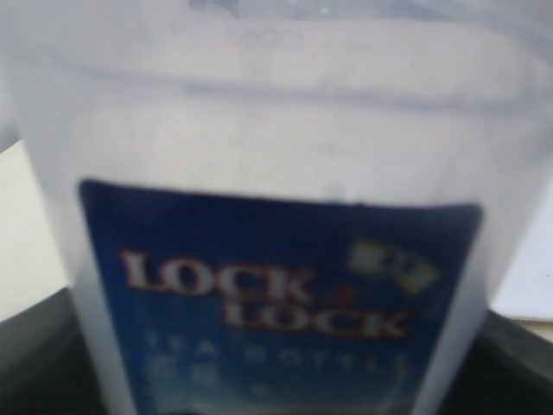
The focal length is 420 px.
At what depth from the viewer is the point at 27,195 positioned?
1.269ft

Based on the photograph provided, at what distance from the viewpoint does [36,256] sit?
320 millimetres

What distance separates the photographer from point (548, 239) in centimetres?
27.9

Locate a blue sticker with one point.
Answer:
(276,303)

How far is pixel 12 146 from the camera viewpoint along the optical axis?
1.539 feet

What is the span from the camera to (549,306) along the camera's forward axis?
0.244 metres

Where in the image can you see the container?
[276, 120]

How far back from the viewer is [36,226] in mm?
348
